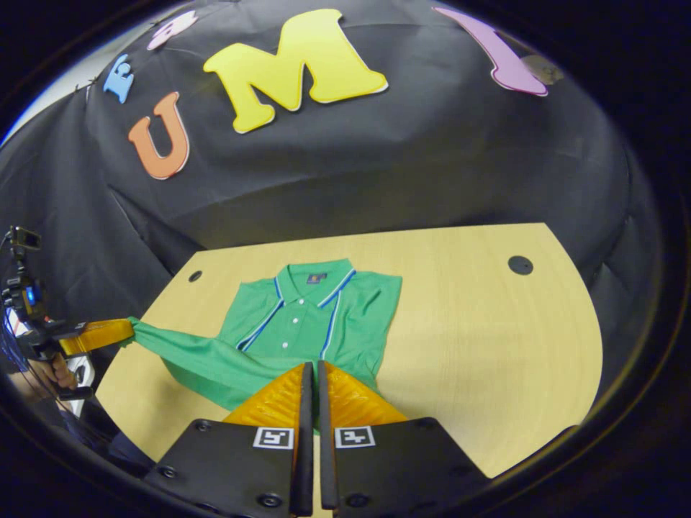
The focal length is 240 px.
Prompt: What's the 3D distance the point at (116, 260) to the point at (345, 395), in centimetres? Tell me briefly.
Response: Taking depth into account, the point at (116, 260) and the point at (345, 395) are 100 centimetres apart.

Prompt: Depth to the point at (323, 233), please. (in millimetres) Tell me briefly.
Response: Looking through the camera, the point at (323, 233) is about 594 millimetres away.

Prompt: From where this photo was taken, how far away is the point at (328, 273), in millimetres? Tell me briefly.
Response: Relative to the camera, the point at (328, 273) sits at a depth of 476 millimetres.

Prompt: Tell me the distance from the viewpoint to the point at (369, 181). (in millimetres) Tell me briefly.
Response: The point at (369, 181) appears at a camera distance of 461 millimetres.

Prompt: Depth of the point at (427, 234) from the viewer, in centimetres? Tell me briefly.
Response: The range from the camera to the point at (427, 234) is 52 centimetres.

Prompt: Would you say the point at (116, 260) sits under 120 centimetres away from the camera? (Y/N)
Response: Y

